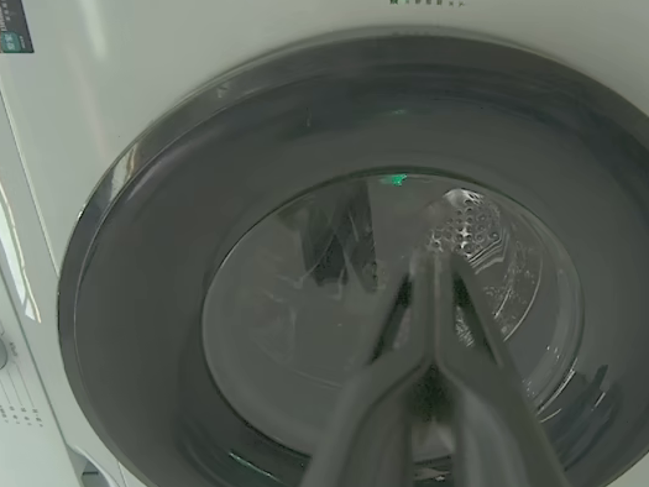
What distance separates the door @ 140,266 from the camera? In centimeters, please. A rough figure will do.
~40 centimeters

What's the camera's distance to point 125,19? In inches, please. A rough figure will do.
~15 inches

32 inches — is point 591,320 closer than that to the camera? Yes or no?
yes

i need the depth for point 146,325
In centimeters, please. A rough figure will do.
~43 centimeters

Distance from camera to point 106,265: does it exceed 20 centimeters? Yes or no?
yes

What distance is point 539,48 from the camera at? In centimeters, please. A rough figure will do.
~36 centimeters

